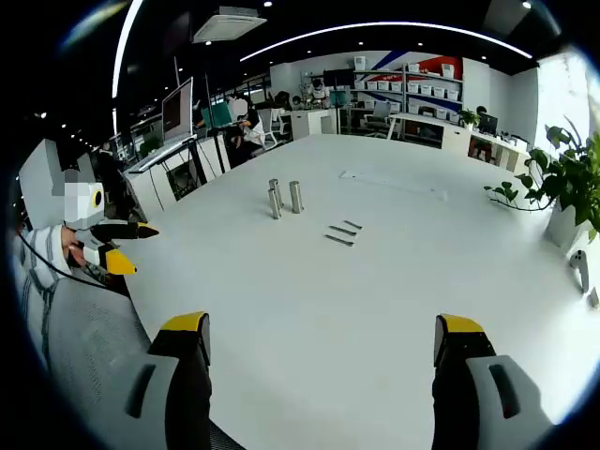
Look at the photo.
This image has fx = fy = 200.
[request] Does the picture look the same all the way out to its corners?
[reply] No, the corners are dark
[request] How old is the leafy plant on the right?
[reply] The photo can't tell me how old the plant is.
[request] Could you estimate how far the spot at (278, 313) is from the camera?
[reply] 233 mm.
[request] what is distance of the spot at (231, 285) to the camera
[reply] 273 mm.
[request] From this vantage point, how far off is the metal pins near (296, 197)?
[reply] 394 mm.
[request] Looking at this photo, what's the depth of the spot at (292, 175)?
[reply] 591 mm.
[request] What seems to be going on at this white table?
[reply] Grippers seem to be set up to handle the small metal pieces lying and standing on the table.
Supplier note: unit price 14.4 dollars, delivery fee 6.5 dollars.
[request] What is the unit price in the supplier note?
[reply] 14.4 dollars
